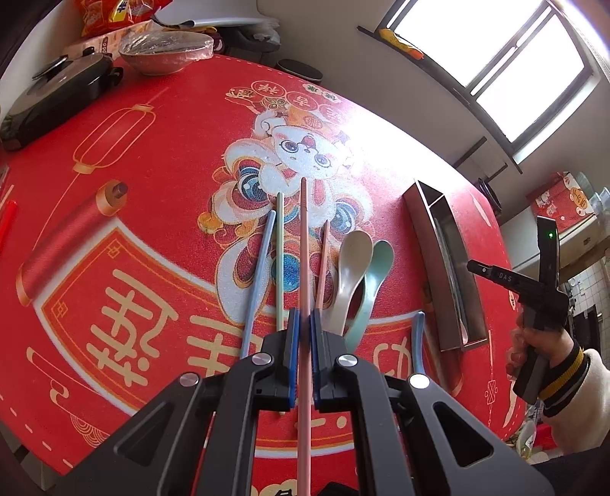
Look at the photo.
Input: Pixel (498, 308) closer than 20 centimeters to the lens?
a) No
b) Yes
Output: a
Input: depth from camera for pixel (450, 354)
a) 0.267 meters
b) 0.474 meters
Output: a
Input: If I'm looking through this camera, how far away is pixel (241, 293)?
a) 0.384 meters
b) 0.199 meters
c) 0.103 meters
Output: b
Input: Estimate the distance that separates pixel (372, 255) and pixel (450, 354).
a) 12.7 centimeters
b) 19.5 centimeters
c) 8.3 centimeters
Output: b
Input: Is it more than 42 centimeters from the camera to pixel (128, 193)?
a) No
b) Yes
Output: a
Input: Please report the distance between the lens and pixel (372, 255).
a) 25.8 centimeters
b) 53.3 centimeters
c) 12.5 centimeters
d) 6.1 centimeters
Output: a
